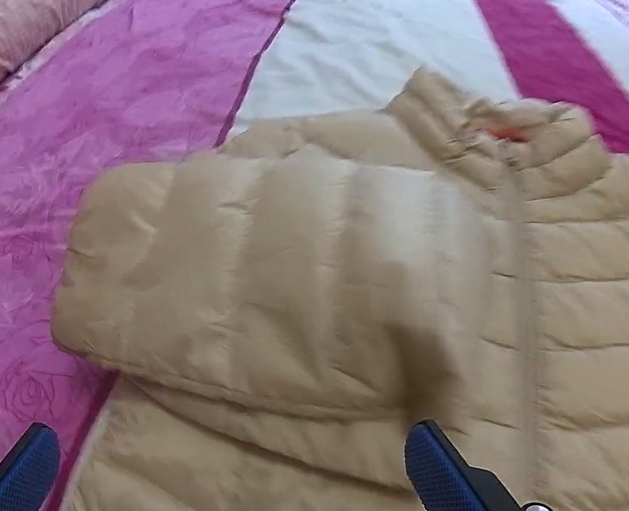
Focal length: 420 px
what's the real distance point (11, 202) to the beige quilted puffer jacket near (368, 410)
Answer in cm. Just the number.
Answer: 37.2
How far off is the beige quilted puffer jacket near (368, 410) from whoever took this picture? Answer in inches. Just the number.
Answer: 6.7
